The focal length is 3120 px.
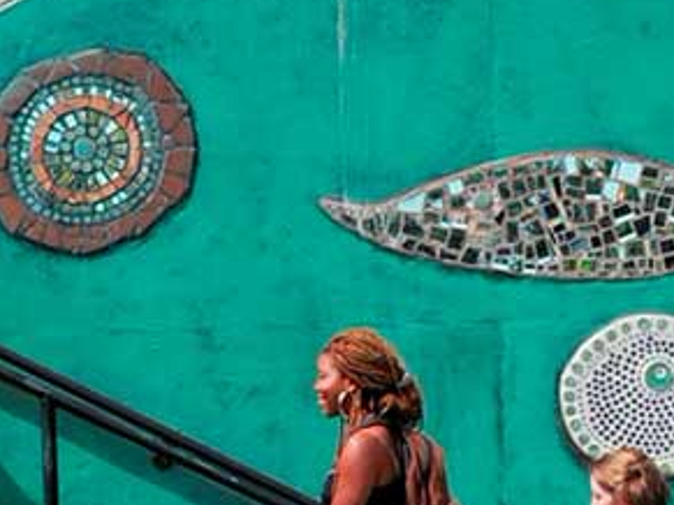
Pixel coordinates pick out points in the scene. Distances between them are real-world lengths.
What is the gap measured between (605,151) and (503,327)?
63cm

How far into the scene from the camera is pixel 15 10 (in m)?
9.53

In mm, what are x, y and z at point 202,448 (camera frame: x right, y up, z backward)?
(-385, -563, -9022)

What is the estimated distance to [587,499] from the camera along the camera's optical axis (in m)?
9.71

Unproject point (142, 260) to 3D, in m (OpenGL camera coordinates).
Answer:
(-0.59, -0.03, -9.60)

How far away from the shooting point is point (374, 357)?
789cm

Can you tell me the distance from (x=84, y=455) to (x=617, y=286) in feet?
5.60

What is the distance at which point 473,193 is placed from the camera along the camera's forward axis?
31.8 feet

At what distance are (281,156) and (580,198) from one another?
92 centimetres

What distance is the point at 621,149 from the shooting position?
32.0 feet

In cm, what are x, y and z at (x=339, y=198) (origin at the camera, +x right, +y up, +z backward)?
(1, 17, -968)

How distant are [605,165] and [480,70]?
478 mm

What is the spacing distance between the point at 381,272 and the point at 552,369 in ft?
1.95

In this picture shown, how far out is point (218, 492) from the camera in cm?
940

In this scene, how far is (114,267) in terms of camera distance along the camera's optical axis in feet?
31.4

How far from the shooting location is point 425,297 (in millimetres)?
9681

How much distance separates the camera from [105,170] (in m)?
9.57
